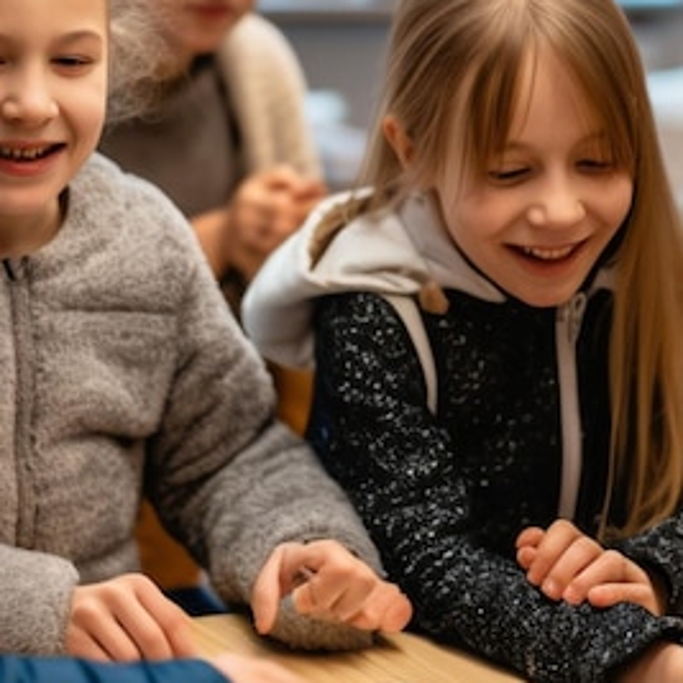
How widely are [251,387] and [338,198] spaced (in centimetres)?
18

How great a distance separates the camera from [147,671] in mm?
1205

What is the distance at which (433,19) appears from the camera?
1.70 metres

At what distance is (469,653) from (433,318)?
0.26 metres

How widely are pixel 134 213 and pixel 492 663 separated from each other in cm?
42

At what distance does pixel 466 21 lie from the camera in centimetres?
166

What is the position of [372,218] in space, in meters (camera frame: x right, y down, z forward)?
(0.02, -0.09, 1.74)

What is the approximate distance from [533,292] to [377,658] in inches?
11.6

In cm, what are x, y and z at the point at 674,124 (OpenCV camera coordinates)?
(52, -34, 369)

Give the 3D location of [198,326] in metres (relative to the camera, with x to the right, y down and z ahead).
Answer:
(-0.10, -0.01, 1.70)

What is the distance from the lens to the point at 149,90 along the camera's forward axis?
2.19 metres

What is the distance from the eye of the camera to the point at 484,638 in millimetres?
1540

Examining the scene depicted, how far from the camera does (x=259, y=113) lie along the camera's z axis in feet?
7.84

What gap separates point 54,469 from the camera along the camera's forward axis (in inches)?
63.9

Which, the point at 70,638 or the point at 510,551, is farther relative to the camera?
the point at 510,551

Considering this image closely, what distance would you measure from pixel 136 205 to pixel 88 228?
57 mm

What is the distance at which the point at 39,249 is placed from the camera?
1.63 m

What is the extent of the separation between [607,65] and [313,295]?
269mm

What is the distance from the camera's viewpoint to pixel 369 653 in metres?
1.57
